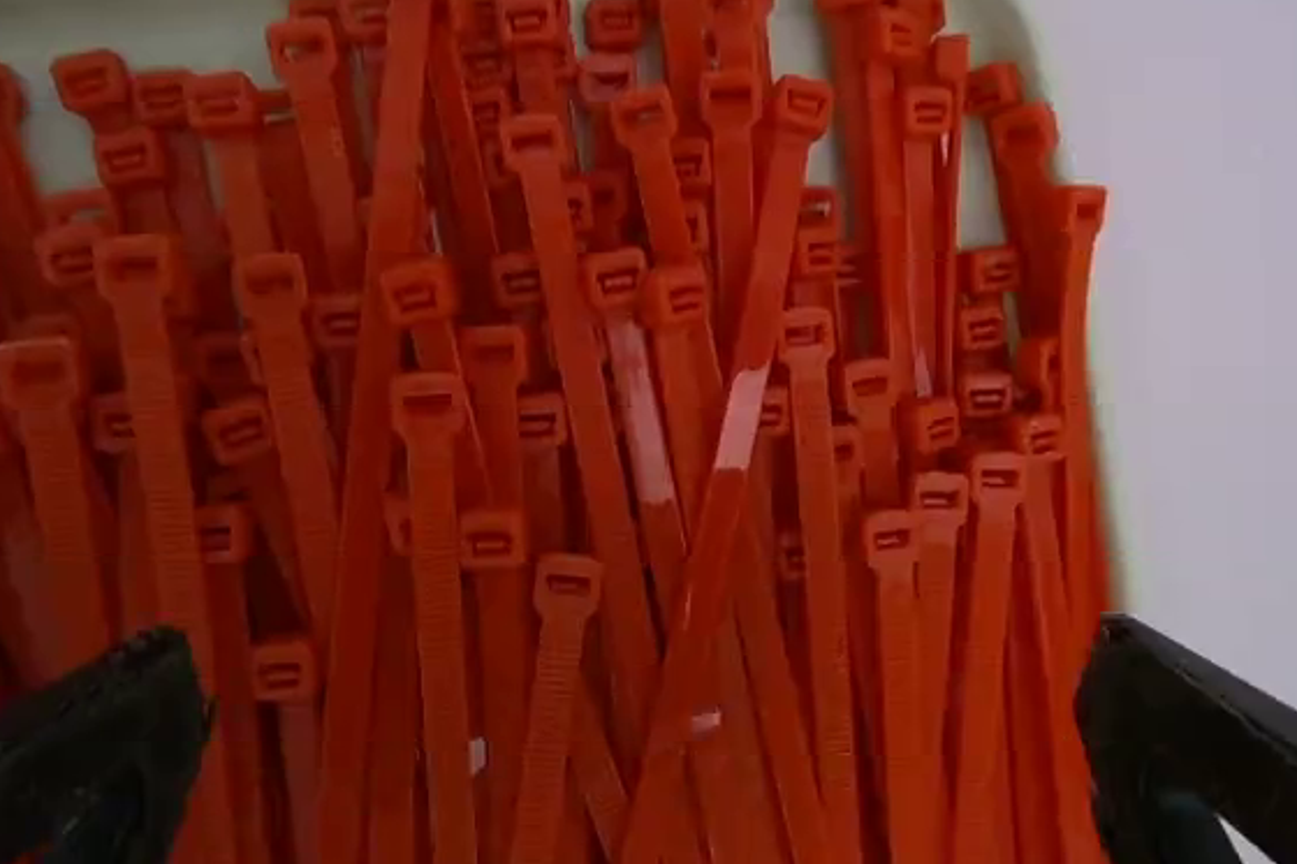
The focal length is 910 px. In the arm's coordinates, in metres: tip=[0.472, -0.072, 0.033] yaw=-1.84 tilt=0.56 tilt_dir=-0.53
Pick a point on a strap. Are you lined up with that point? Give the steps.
Strap: pixel (568, 577)
Where the gripper would land: (602, 604)
Offset right in the picture ≈ -0.004 m
Offset up in the picture ≈ 0.004 m
Picture right, in the arm's axes = (cos(yaw), sin(yaw)) = (cos(-1.84), sin(-1.84)) = (-0.266, -0.964)
Picture up, in the arm's axes = (-sin(yaw), cos(yaw)) = (0.964, -0.266)
Move = offset right × picture right + offset up × picture up = -0.004 × (-0.266, -0.964) + 0.004 × (0.964, -0.266) = (0.005, 0.003) m
Target = tip + move = (0.472, -0.072) + (0.005, 0.003) = (0.477, -0.069) m
Length of the move = √(0.005² + 0.003²) = 0.006 m
Lined up (within 0.02 m)? 0.006 < 0.02, so yes
